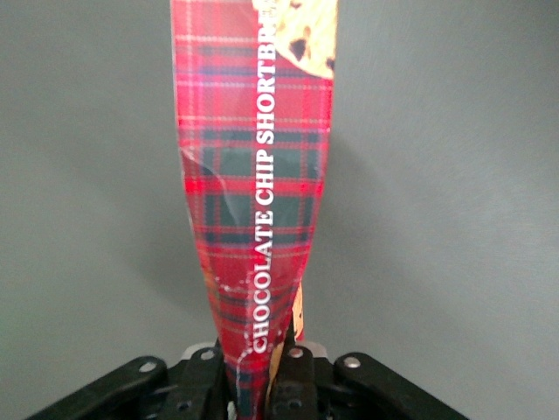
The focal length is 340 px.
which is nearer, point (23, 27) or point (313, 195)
Point (313, 195)
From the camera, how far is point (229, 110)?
Around 7.1 cm
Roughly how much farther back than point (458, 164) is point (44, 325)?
Around 7.2 cm
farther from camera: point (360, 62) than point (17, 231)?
No
